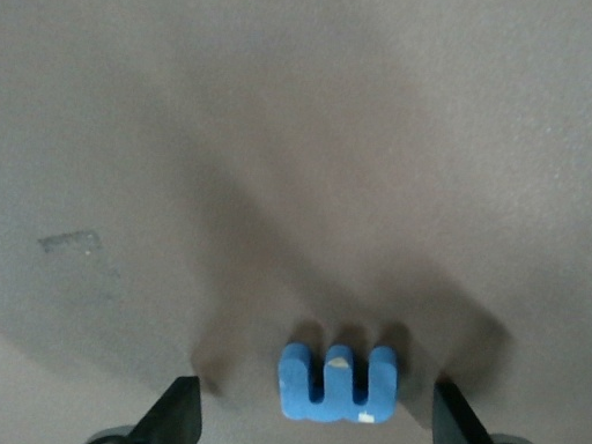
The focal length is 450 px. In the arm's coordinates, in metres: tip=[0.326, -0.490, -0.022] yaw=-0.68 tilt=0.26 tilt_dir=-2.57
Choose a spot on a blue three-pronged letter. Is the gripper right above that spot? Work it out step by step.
Blue three-pronged letter: at (339, 383)
Going straight down, the gripper lands at: (316, 409)
Offset right in the picture ~ 0.011 m
Offset up in the picture ~ 0.028 m
Picture right, in the arm's axes = (cos(yaw), sin(yaw)) = (cos(-0.68), sin(-0.68)) = (0.778, -0.629)
Picture up, in the arm's axes = (-sin(yaw), cos(yaw)) = (0.629, 0.778)
Move = offset right * picture right + offset up * picture up = 0.011 * (0.778, -0.629) + 0.028 * (0.629, 0.778) = (0.026, 0.015) m
New position = tip + move = (0.326, -0.490) + (0.026, 0.015) = (0.352, -0.475) m
Length of the move = sqrt(0.026**2 + 0.015**2) = 0.030 m
Lined up (within 0.02 m)? 0.030 >= 0.02, so no
